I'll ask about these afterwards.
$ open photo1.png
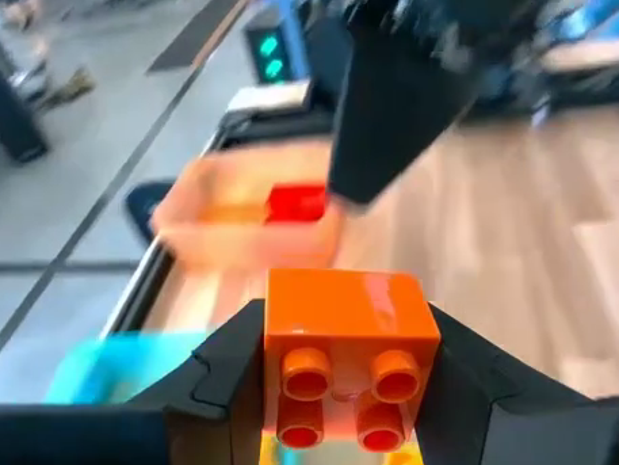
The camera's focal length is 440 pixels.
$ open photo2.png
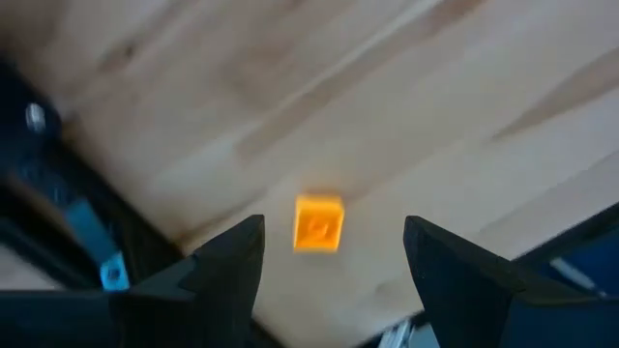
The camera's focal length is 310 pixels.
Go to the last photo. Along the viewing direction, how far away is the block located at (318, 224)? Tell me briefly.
The block located at (318, 224) appears at a camera distance of 0.221 m.
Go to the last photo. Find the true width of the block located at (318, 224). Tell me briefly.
The true width of the block located at (318, 224) is 0.035 m.
